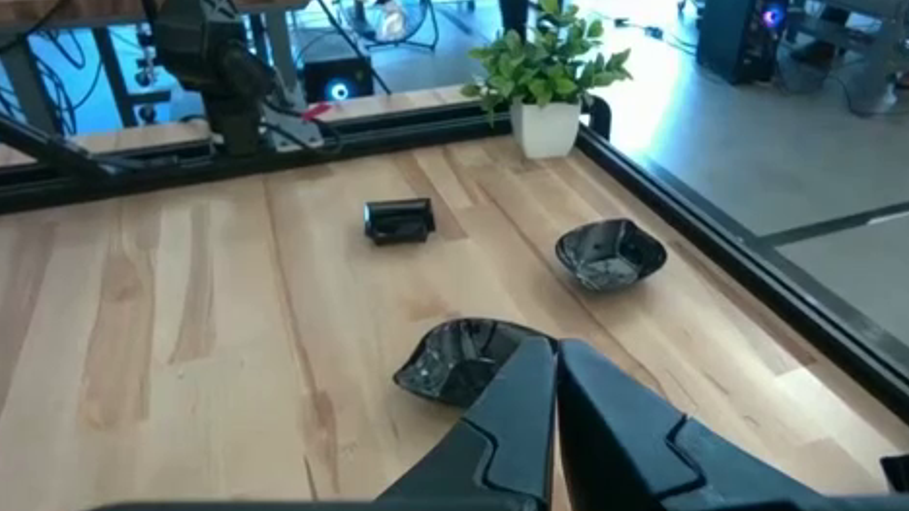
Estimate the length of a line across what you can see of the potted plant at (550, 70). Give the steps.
Physical size ≈ 13.2 cm
Edge pixels: (511, 110), (599, 22)
Size in pixels = √((599 − 511)² + (110 − 22)²) = 124 px
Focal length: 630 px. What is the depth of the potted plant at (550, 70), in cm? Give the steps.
Distance = focal length × physical size ÷ size in pixels = 630 × 13.2 ÷ 124 = 67.1 cm
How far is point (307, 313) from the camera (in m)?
0.487
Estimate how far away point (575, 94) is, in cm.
65.8
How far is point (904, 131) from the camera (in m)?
2.984
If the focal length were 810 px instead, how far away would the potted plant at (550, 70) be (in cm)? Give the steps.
Distance = focal length × physical size ÷ size in pixels = 810 × 13.2 ÷ 124 = 86.2 cm
